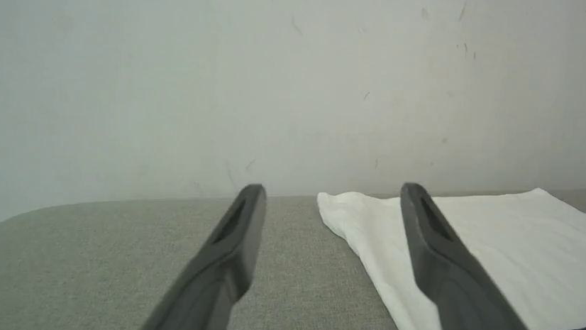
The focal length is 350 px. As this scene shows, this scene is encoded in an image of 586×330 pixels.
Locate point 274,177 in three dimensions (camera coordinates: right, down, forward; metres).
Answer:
(-0.032, 0.021, 0.642)

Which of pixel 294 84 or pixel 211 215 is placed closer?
pixel 211 215

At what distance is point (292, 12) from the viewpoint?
518 millimetres

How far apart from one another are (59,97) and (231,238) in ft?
2.02

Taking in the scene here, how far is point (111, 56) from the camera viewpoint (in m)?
0.55

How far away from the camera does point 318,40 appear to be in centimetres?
53.5

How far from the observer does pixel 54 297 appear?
13.40 inches

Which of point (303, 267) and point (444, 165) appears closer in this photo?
point (303, 267)

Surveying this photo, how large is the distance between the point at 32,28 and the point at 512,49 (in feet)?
2.42

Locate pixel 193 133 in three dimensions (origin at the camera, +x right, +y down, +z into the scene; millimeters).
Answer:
(-163, -53, 606)

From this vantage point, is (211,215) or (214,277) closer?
(214,277)

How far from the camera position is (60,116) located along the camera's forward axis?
1.957 feet

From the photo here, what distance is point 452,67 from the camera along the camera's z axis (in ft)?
1.81

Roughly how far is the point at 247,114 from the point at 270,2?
17.8 cm

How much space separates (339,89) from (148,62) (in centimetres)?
29.3

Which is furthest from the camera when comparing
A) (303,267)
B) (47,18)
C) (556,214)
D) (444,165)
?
(444,165)

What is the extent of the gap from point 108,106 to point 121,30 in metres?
0.12

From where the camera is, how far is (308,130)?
602mm

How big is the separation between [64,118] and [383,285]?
55.5cm

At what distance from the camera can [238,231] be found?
0.286 feet

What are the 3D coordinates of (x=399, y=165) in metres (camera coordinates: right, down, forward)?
(0.193, 0.002, 0.631)

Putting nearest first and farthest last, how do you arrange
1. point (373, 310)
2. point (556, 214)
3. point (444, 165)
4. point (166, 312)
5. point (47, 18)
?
point (166, 312) → point (373, 310) → point (556, 214) → point (47, 18) → point (444, 165)

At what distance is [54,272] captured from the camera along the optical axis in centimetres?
37.4
